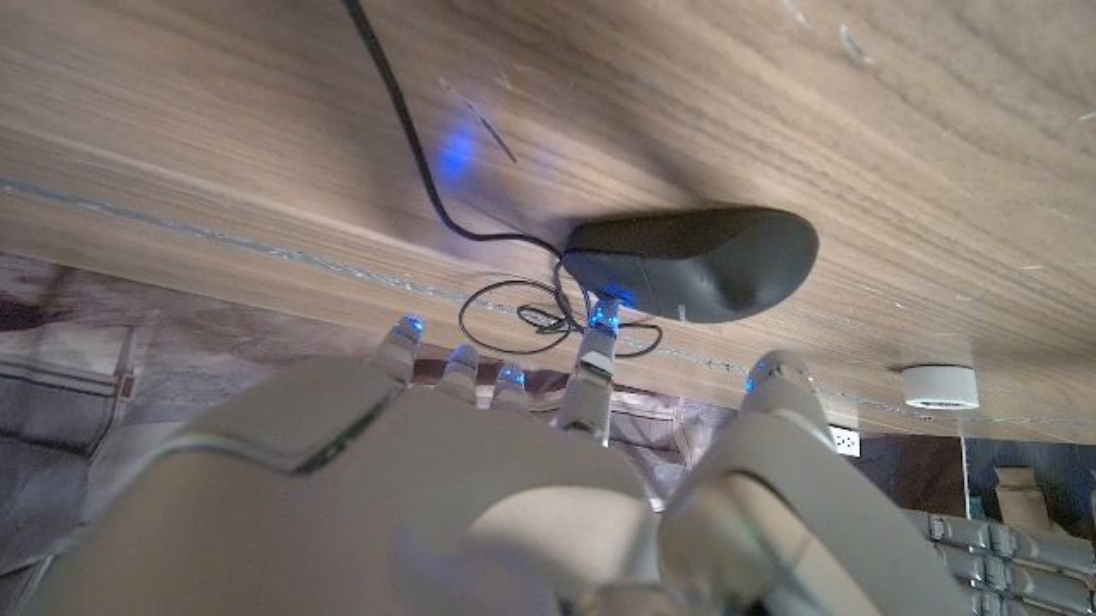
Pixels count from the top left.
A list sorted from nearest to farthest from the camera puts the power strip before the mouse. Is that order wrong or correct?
Wrong
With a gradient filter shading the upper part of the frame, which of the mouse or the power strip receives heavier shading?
The mouse
